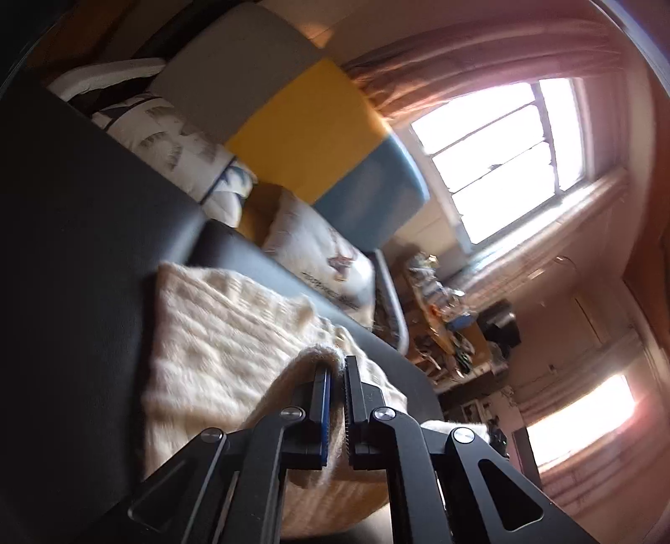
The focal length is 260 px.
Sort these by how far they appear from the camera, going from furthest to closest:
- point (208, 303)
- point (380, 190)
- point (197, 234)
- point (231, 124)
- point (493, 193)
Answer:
point (493, 193), point (380, 190), point (231, 124), point (197, 234), point (208, 303)

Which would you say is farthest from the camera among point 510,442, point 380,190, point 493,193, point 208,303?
point 510,442

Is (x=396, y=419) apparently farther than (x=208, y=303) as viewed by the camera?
No

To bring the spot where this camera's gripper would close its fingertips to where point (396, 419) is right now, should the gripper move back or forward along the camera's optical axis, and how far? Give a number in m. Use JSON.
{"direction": "back", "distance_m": 0.057}

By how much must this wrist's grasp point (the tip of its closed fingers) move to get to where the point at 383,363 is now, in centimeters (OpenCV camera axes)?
(11.7, 14.1, 46.6)

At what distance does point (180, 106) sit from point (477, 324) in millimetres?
2643

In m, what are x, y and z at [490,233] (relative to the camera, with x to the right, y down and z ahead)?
(1.146, -0.428, 1.616)

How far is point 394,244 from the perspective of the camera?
1.503 meters

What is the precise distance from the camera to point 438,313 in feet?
4.977

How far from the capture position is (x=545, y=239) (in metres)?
1.328

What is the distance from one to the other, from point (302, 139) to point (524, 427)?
3309 millimetres

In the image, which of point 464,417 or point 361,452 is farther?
point 464,417

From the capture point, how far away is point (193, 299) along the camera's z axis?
22.1 cm

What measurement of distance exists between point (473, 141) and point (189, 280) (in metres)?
1.517

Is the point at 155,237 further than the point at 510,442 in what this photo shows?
No

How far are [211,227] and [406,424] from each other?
35.5 cm

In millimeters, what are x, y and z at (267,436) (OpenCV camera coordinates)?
(-20, 43, 66)

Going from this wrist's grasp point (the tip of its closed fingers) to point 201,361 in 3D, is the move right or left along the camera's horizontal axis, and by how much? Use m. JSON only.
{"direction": "left", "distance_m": 0.116}

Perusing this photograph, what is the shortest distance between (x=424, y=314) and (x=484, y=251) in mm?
874

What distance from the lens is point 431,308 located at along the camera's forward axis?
147.1 cm

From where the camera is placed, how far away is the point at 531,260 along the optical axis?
143.8 centimetres

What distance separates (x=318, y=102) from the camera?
667 mm

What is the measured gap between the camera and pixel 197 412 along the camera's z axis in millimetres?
163

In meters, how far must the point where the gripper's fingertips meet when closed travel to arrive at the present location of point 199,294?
0.167

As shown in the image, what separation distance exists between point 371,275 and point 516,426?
106.87 inches

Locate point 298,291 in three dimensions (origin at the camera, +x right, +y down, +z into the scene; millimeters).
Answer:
(-63, 1, 442)

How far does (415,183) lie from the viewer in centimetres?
96.5
